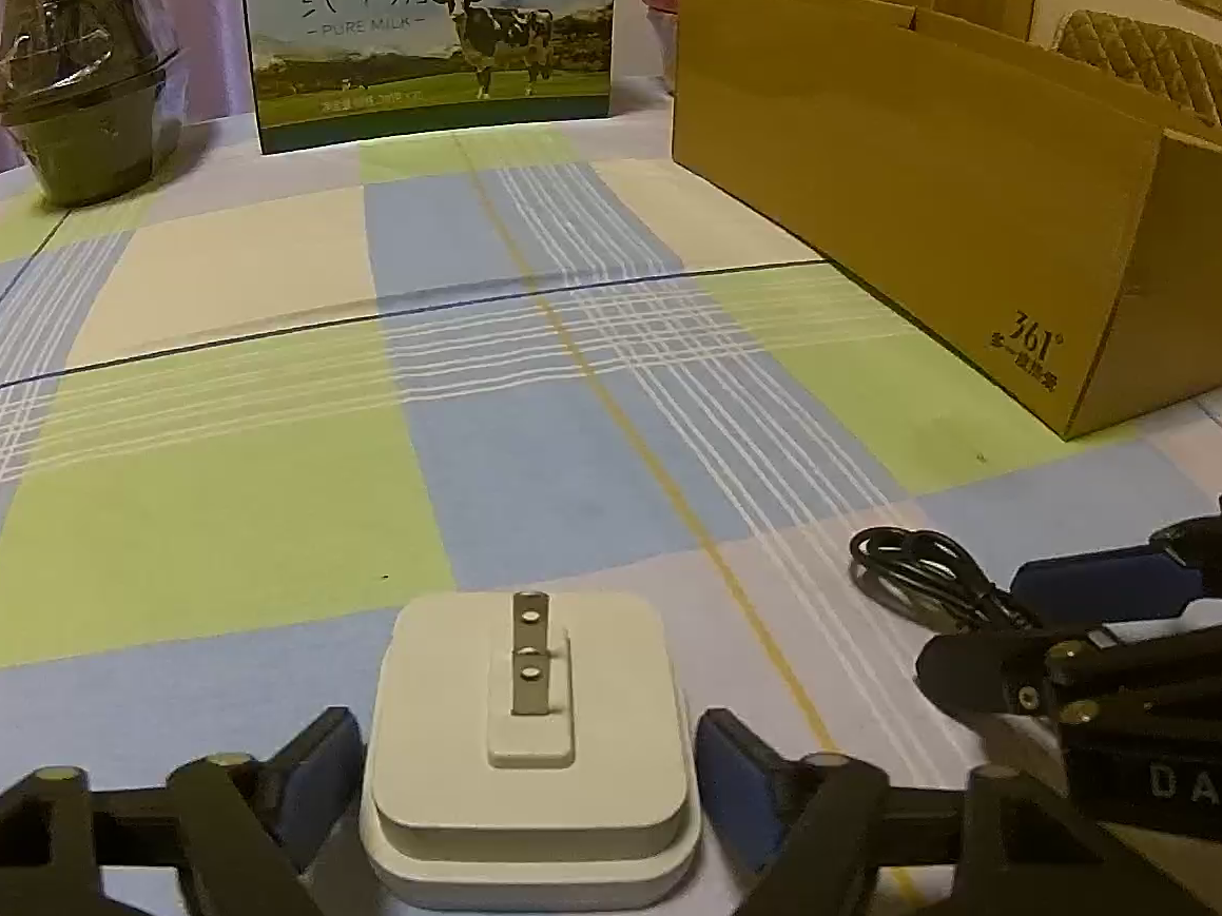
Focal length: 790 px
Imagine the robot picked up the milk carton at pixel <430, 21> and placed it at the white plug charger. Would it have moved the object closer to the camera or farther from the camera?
closer
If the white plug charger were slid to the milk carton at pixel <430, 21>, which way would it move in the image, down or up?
up
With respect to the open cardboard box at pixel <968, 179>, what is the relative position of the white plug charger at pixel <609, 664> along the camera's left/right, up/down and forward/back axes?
left by 16.3 cm; down by 16.8 cm; back by 11.7 cm
